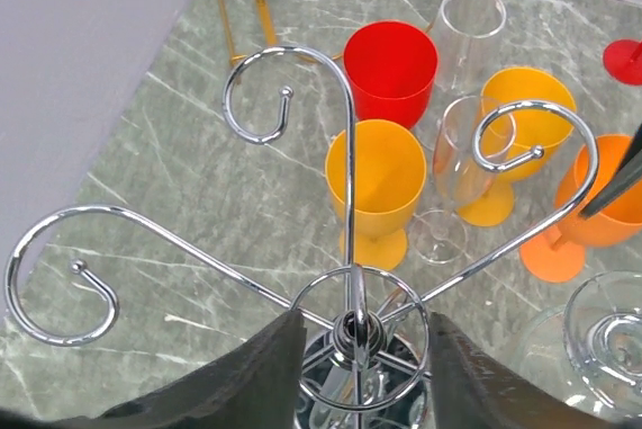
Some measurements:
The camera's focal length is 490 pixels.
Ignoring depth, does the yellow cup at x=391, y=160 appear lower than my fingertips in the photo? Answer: No.
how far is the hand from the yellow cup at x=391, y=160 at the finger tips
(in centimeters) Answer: About 31.1 centimeters.
